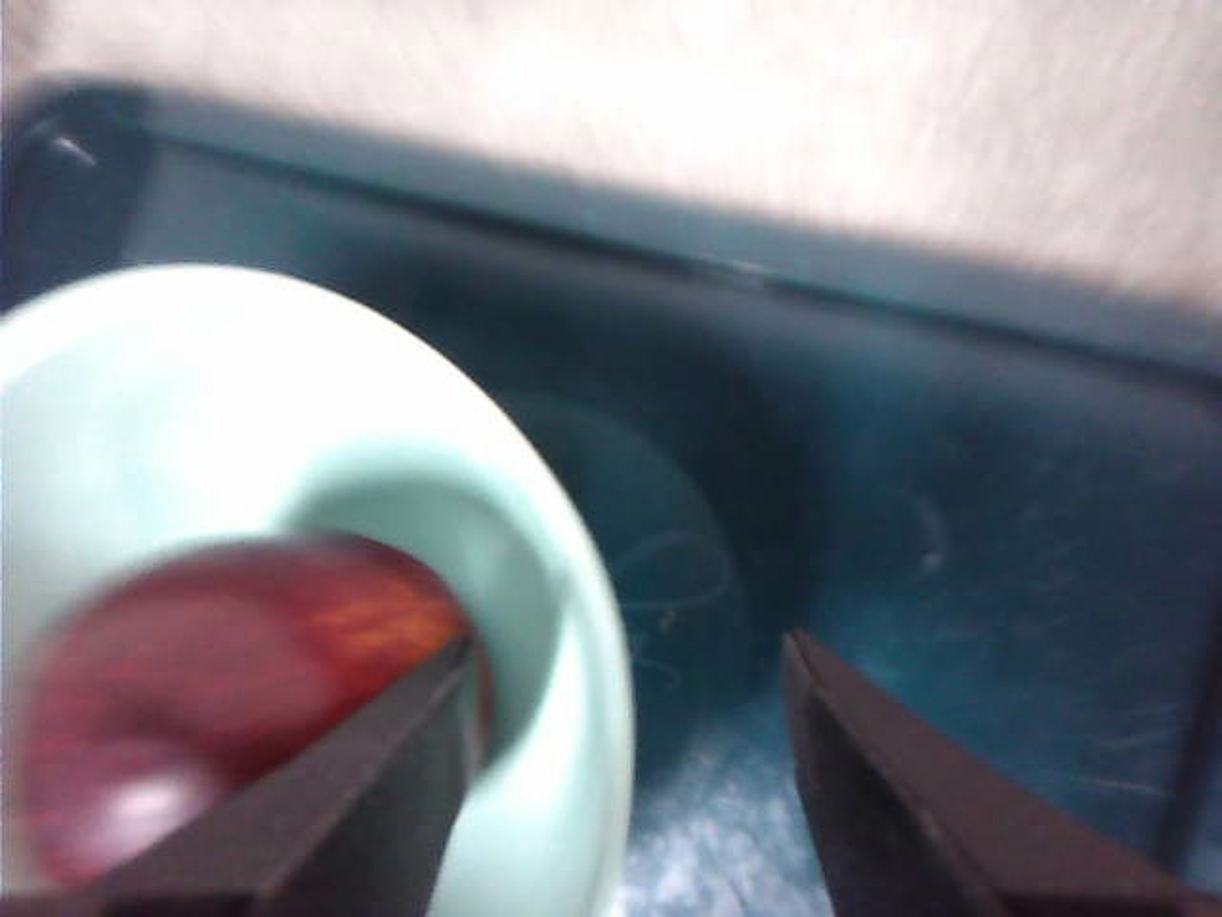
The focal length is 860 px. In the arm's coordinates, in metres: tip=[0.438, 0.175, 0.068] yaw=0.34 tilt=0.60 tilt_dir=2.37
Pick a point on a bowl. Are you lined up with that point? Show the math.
Bowl: pixel (193, 402)
Going straight down, the gripper lands at: (678, 650)
Gap right in the picture ≈ -0.073 m
Gap up in the picture ≈ 0.040 m
Picture right, in the arm's axes = (cos(yaw), sin(yaw)) = (cos(0.34), sin(0.34)) = (0.943, 0.333)
Picture up, in the arm's axes = (-sin(yaw), cos(yaw)) = (-0.333, 0.943)
Move = gap right × picture right + gap up × picture up = -0.073 × (0.943, 0.333) + 0.040 × (-0.333, 0.943) = (-0.082, 0.013) m
Target = tip + move = (0.438, 0.175) + (-0.082, 0.013) = (0.356, 0.188) m
Distance to move = √((-0.082)² + 0.013²) = 0.083 m
Lined up (within 0.02 m)? 0.083 ≥ 0.02, so no
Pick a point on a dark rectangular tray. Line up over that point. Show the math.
Dark rectangular tray: pixel (951, 486)
Going straight down, the gripper lands at: (678, 650)
Gap right in the picture ≈ 0.046 m
Gap up in the picture ≈ 0.028 m
Picture right, in the arm's axes = (cos(yaw), sin(yaw)) = (cos(0.34), sin(0.34)) = (0.943, 0.333)
Picture up, in the arm's axes = (-sin(yaw), cos(yaw)) = (-0.333, 0.943)
Move = gap right × picture right + gap up × picture up = 0.046 × (0.943, 0.333) + 0.028 × (-0.333, 0.943) = (0.034, 0.042) m
Target = tip + move = (0.438, 0.175) + (0.034, 0.042) = (0.472, 0.217) m
Distance to move = √(0.034² + 0.042²) = 0.054 m
Lined up to begin with (within 0.02 m)? 0.054 ≥ 0.02, so no
